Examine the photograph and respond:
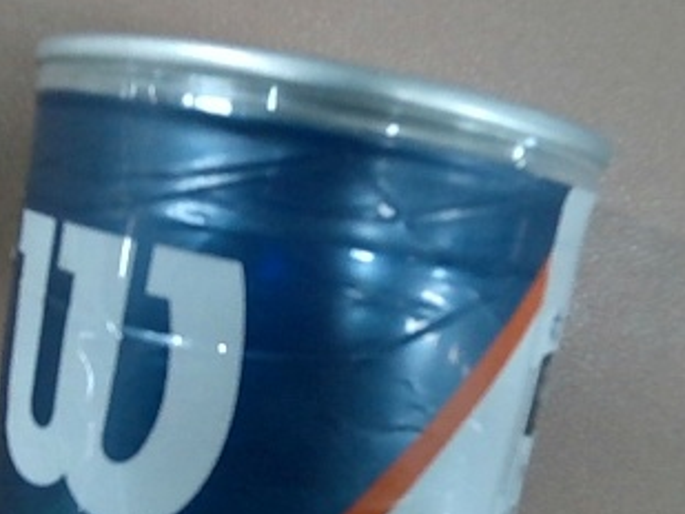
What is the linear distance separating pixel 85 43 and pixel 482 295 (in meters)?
0.056

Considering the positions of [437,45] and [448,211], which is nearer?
[448,211]

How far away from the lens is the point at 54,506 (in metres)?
0.095

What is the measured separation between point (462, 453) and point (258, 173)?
4.0cm

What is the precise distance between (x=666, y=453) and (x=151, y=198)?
11.7 cm

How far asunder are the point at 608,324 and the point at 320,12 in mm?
76

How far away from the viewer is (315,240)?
8.9cm

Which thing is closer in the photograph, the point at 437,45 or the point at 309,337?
the point at 309,337

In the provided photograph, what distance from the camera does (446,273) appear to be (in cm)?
9.5

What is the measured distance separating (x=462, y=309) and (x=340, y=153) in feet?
0.073

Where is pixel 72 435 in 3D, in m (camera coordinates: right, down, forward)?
(-0.031, 0.020, 0.094)

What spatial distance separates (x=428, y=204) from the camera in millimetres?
93

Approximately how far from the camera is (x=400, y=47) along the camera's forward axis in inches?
6.03

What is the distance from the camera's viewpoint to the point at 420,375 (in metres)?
0.095

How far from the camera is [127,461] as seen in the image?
3.61 inches

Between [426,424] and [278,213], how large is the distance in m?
0.029

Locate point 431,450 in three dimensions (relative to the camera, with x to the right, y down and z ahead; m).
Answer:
(0.010, 0.022, 0.098)

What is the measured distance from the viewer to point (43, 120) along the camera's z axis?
0.331ft

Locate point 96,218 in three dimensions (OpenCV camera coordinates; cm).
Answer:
(-2.7, -0.4, 9.3)

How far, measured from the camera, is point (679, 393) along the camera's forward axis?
0.536 ft
